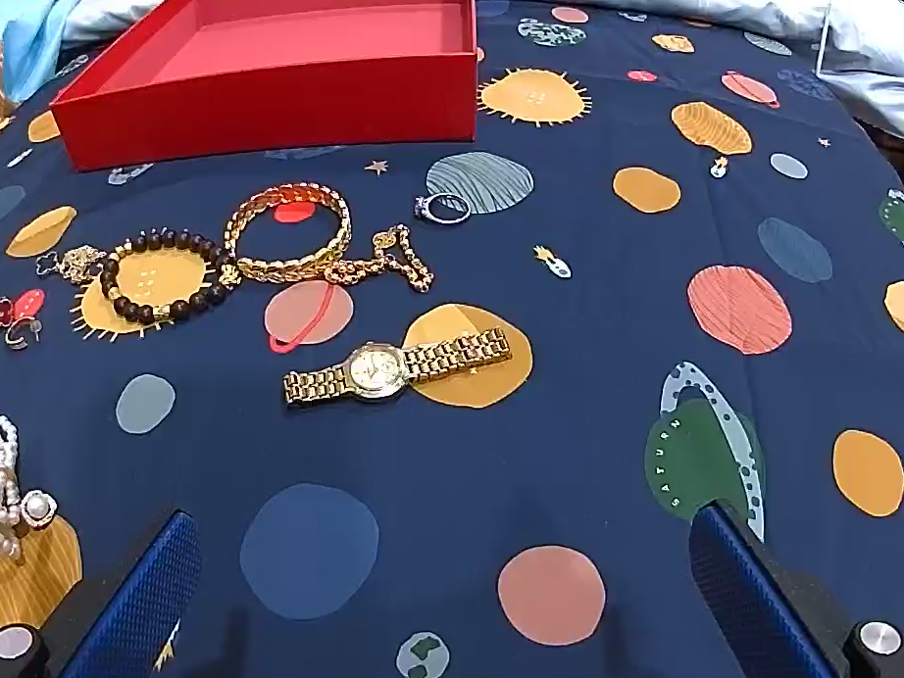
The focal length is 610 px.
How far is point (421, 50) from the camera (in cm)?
38.8
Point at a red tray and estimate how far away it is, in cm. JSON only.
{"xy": [402, 80], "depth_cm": 27.5}
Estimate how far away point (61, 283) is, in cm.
24.8
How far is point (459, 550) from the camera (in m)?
0.170
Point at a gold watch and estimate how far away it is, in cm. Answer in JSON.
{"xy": [375, 372], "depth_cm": 20.7}
